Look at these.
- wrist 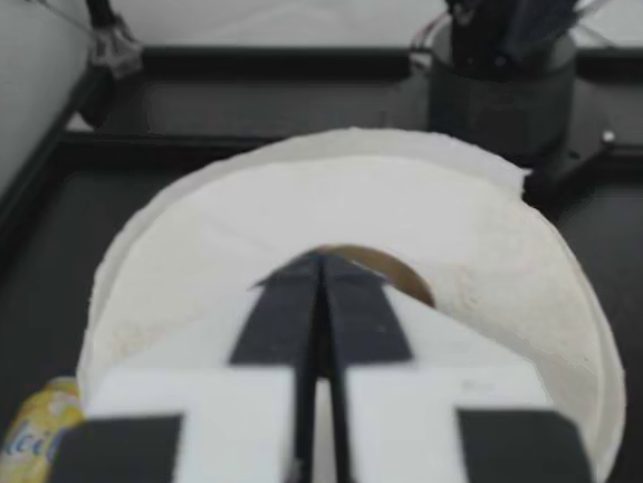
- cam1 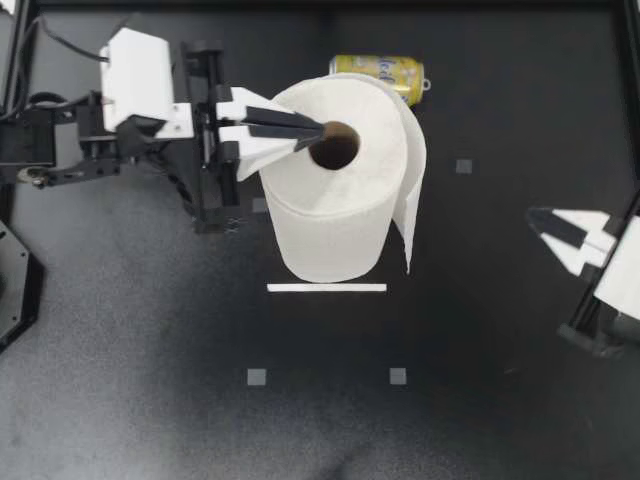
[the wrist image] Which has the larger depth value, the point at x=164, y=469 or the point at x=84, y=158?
The point at x=84, y=158
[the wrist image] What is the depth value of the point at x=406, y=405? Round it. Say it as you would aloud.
Seven centimetres
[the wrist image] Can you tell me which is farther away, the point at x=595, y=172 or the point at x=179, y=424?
The point at x=595, y=172
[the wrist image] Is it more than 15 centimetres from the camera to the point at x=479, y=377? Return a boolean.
False
